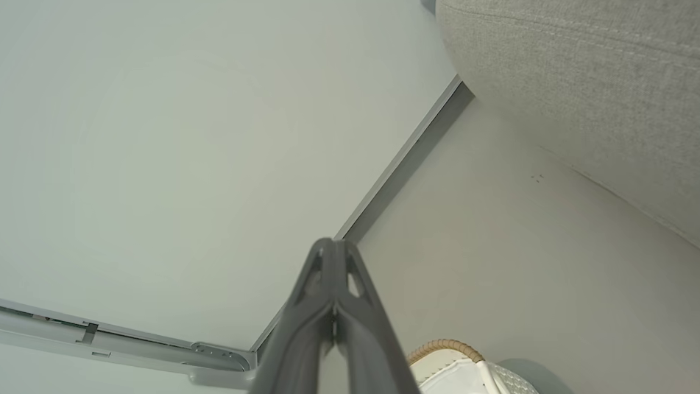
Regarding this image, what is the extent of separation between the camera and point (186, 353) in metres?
0.877

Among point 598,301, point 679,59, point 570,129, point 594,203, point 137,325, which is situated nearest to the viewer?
point 679,59

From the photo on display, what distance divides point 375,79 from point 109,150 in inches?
19.63

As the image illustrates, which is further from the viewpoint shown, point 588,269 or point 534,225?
point 534,225

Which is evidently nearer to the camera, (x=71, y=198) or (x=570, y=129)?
(x=570, y=129)

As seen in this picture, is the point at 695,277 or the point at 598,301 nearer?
the point at 695,277

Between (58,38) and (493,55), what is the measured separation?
609 mm

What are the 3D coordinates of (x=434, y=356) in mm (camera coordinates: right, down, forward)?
(102, 192, 432)

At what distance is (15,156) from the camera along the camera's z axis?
1.879 ft

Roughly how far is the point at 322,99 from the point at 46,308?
0.764 meters

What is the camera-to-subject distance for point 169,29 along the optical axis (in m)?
0.557

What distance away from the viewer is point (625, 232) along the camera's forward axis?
1.505 feet

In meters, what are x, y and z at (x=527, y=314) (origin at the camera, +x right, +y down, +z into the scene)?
(0.245, 0.164, 0.509)

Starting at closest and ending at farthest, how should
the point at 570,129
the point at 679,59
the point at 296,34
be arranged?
1. the point at 679,59
2. the point at 570,129
3. the point at 296,34

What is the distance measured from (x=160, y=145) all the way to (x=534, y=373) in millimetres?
685

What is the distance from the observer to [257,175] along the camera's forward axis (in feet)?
2.350

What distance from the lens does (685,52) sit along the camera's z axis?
0.175 m

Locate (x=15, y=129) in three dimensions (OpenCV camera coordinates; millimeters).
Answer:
(-557, -114, 554)

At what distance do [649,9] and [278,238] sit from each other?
2.347ft

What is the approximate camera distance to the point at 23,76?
525 millimetres

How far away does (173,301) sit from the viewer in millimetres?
819

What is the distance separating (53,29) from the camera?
51.1 cm

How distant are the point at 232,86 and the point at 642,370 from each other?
67.9 cm
